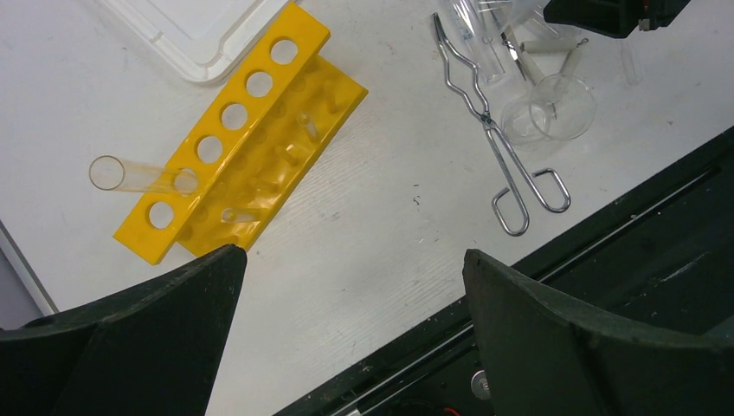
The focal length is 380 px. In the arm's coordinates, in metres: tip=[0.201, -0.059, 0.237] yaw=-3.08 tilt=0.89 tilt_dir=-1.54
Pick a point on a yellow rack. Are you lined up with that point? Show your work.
Yellow rack: at (234, 147)
Where the gripper would land, going straight down: (353, 231)
Offset right in the image ≈ -0.092 m
Offset up in the image ≈ 0.067 m
Image right, in the arm's axes = (cos(yaw), sin(yaw)) = (cos(-3.08), sin(-3.08)) = (-0.998, -0.062)
Image up, in the arm's axes = (-sin(yaw), cos(yaw)) = (0.062, -0.998)
Move = offset right × image right + offset up × image up = -0.092 × (-0.998, -0.062) + 0.067 × (0.062, -0.998) = (0.096, -0.061) m
Target = tip + move = (0.201, -0.059) + (0.096, -0.061) = (0.297, -0.120) m
Distance to move = √(0.096² + (-0.061)²) = 0.114 m
Lined up (within 0.02 m)? 0.114 ≥ 0.02, so no
